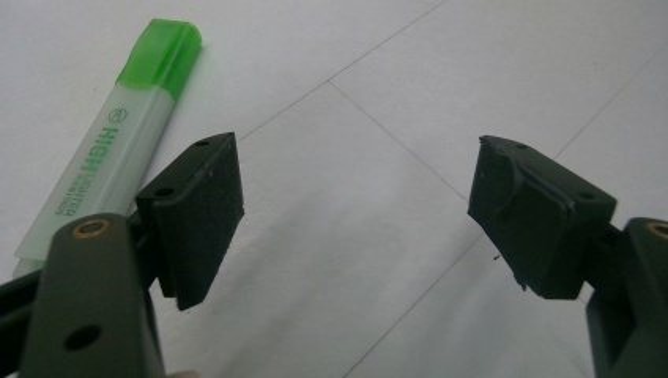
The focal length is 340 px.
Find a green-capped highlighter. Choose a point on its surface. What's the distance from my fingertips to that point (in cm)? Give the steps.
Where the fingertips would meet: at (349, 174), depth ≈ 10.8 cm
Green-capped highlighter: at (101, 178), depth ≈ 12.0 cm
Ahead = object depth - fingertip depth = 12.0 - 10.8 = 1.2 cm
Right of the fingertips ≈ -8.7 cm
Down from the fingertips ≈ 0.1 cm
Total distance = sqrt(ahead^2 + right^2 + down^2) = sqrt(1.2^2 + (-8.7)^2 + 0.1^2) = 8.8 cm
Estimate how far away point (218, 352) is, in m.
0.11
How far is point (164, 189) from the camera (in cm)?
7.5
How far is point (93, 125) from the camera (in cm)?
13.2
